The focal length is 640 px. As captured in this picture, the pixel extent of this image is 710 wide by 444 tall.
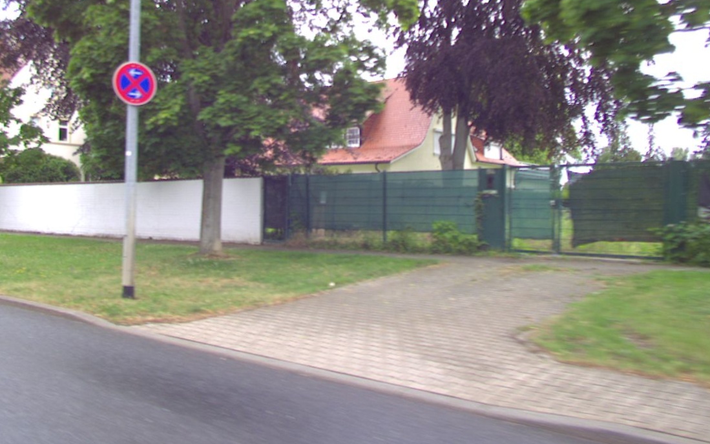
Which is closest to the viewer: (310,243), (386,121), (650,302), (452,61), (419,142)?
(650,302)

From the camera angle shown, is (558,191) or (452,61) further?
(452,61)

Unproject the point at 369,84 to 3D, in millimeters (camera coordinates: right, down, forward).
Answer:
(236, -2325, 11175)

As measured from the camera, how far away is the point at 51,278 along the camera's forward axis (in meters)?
11.2

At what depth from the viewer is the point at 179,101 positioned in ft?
34.4

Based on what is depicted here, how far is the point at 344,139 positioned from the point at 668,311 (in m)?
5.71

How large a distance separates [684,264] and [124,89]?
10.0 m

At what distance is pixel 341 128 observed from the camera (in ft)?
37.8

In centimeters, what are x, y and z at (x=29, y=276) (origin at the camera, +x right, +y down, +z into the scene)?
(-595, 97, 1145)

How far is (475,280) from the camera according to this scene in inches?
402

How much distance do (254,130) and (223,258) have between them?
374 cm

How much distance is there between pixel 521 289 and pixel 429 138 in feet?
87.9

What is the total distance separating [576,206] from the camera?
13.2 meters

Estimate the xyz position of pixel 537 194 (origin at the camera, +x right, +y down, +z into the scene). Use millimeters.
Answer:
(3782, -577, 13667)

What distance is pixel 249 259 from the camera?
14002mm

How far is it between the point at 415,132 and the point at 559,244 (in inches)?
886

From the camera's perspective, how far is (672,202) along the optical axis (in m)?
12.2

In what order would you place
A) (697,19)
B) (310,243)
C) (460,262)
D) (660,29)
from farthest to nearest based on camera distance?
1. (310,243)
2. (460,262)
3. (660,29)
4. (697,19)

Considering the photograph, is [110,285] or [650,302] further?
[110,285]

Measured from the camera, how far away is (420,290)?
31.2 ft

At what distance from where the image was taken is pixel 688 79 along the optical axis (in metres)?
7.27

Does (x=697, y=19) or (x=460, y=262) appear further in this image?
(x=460, y=262)

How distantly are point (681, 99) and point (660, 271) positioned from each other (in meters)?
3.74
